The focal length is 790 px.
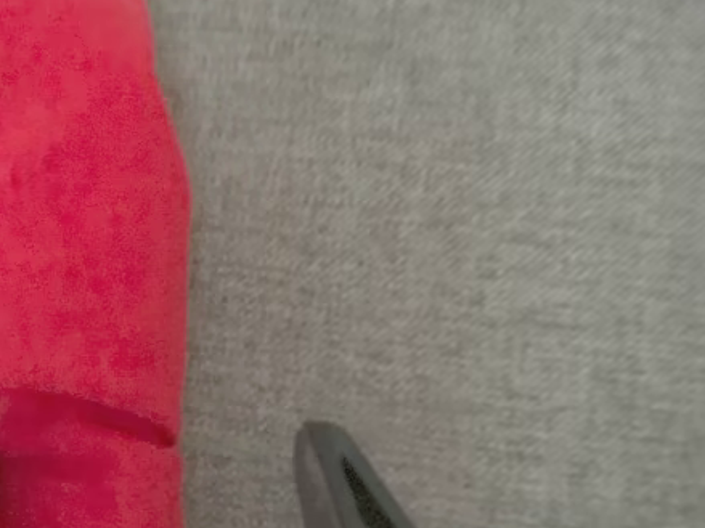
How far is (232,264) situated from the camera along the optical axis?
119mm

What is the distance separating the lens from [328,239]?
0.122 meters

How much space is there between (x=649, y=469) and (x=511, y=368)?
0.073 ft

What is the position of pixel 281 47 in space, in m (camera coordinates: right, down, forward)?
(-0.012, -0.033, 0.132)

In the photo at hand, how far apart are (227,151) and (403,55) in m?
0.030

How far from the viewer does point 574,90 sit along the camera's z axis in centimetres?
13.1

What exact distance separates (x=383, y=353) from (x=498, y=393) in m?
0.017

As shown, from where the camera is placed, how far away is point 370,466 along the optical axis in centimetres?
10.1

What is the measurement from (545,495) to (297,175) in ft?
0.190

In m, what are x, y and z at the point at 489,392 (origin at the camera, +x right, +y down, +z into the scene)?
(0.019, 0.018, 0.115)

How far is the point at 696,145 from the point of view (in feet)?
0.421

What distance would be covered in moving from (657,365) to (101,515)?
0.256ft

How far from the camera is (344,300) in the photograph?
0.119 metres

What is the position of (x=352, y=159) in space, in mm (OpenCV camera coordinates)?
(-1, -15, 126)

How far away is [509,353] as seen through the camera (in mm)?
117

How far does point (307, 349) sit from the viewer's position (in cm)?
11.6

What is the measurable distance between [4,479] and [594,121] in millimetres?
99

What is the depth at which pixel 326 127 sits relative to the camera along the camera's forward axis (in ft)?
0.419
